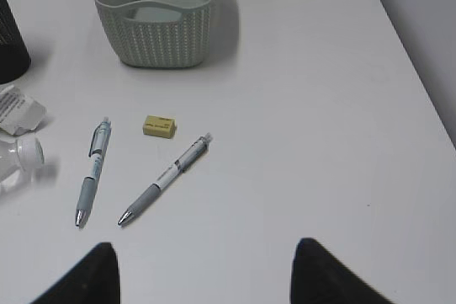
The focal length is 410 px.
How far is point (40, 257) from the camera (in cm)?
37.5
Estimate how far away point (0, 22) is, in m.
0.48
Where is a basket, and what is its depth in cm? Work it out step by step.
Location: (152, 34)
Edges: (106, 34), (209, 34)
Size in the image = 209 - 106 = 103 px
Physical size: about 12.5 cm
Distance = focal length * physical size / size in the image = 410 * 12.5 / 103 = 49.8 cm
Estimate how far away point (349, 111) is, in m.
0.49
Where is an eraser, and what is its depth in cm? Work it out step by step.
Location: (160, 126)
Edges: (144, 124), (175, 129)
Size in the image = sqrt((175 - 144)^2 + (129 - 124)^2) = 31 px
Physical size: about 3.5 cm
Distance = focal length * physical size / size in the image = 410 * 3.5 / 31 = 46.3 cm
